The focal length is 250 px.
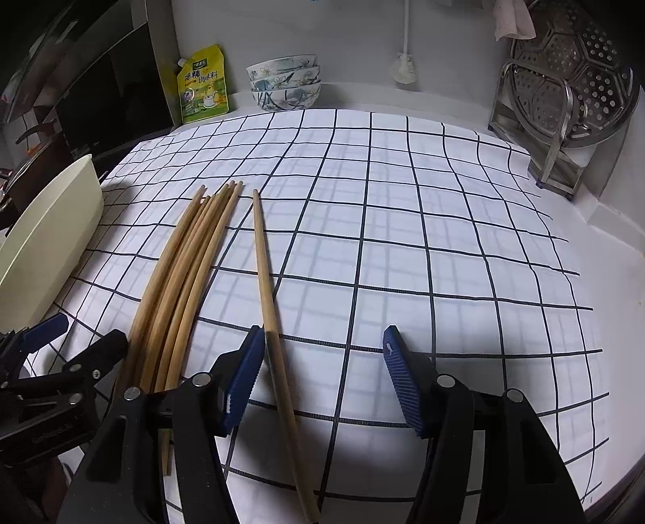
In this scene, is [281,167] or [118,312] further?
[281,167]

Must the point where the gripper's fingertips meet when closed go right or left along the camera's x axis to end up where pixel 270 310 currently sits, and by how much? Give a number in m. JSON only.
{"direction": "left", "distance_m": 0.032}

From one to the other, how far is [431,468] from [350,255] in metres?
0.14

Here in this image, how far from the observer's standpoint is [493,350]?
0.381 ft

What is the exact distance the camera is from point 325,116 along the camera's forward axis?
0.29 meters

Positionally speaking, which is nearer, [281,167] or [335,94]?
[281,167]

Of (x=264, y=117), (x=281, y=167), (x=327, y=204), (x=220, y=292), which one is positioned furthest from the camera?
(x=264, y=117)

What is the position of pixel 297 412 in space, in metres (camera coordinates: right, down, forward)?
(-0.013, 0.066, 0.107)

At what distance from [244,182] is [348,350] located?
0.616 feet

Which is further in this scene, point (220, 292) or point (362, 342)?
point (220, 292)

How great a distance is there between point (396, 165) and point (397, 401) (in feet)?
0.73

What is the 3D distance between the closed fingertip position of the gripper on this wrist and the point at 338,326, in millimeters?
12

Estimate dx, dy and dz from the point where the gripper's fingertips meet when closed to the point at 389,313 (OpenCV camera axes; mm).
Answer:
(36, -14, 8)

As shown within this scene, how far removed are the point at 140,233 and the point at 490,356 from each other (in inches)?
11.87

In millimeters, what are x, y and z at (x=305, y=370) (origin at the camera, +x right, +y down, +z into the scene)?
(-10, 49, 120)

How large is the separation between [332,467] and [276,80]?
1.385 feet

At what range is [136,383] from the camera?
105 millimetres

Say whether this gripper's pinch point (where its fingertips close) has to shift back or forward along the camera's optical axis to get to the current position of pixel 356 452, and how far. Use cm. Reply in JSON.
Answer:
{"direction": "back", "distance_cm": 3.6}

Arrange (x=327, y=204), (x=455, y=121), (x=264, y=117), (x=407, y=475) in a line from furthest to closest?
(x=455, y=121), (x=264, y=117), (x=327, y=204), (x=407, y=475)

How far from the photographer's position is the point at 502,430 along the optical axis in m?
0.05

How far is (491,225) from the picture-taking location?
0.18 m

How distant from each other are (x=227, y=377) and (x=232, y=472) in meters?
0.06

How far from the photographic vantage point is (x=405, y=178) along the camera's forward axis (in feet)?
0.72

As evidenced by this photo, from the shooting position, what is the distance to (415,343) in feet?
0.41

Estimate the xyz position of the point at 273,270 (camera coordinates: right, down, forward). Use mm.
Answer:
(-32, -3, 159)

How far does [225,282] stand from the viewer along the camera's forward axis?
0.15 meters

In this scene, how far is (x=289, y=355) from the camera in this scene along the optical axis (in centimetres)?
12.5
